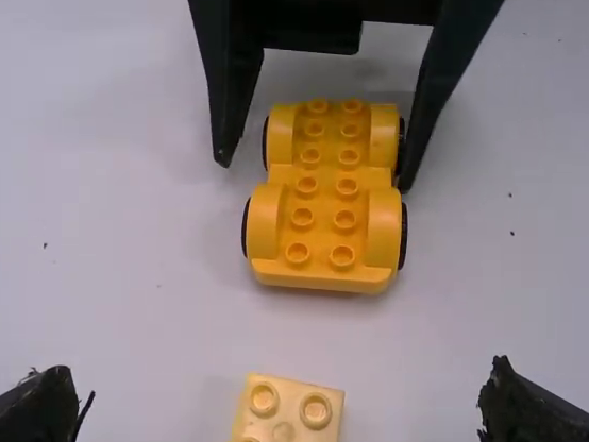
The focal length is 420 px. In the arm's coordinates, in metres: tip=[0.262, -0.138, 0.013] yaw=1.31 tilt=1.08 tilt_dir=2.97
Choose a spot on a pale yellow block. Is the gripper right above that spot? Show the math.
Pale yellow block: at (282, 434)
Where the gripper would land: (297, 423)
Offset right in the image ≈ -0.005 m
Offset up in the image ≈ -0.002 m
Image right, in the arm's axes = (cos(yaw), sin(yaw)) = (cos(1.31), sin(1.31)) = (0.258, 0.966)
Image up, in the arm's axes = (-sin(yaw), cos(yaw)) = (-0.966, 0.258)
Move = offset right × image right + offset up × image up = -0.005 × (0.258, 0.966) + (-0.002) × (-0.966, 0.258) = (0.001, -0.005) m
Goal = tip + move = (0.262, -0.138) + (0.001, -0.005) = (0.263, -0.143) m
Length of the move = √(0.001² + (-0.005)²) = 0.005 m
Lined up (within 0.02 m)? 0.005 < 0.02, so yes
